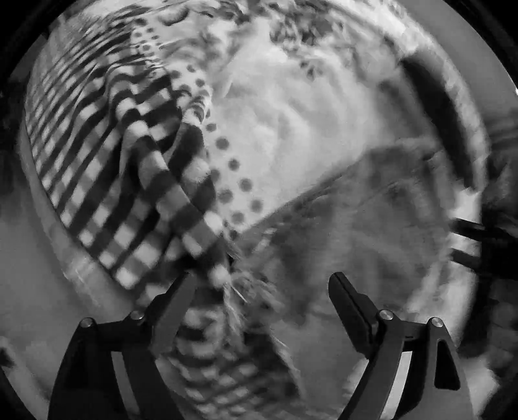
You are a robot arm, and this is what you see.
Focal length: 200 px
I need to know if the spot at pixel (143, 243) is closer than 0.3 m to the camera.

Yes.

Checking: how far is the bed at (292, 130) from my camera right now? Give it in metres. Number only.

0.209

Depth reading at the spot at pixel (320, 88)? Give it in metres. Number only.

0.216

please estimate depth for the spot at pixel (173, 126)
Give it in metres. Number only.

0.175

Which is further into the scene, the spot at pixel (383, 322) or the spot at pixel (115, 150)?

spot at pixel (115, 150)

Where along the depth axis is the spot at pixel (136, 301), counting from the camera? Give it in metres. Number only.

0.167

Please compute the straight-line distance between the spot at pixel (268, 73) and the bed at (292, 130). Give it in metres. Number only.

0.087

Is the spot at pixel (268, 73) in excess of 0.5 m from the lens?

No.

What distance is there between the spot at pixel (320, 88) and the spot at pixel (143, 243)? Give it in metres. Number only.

0.283

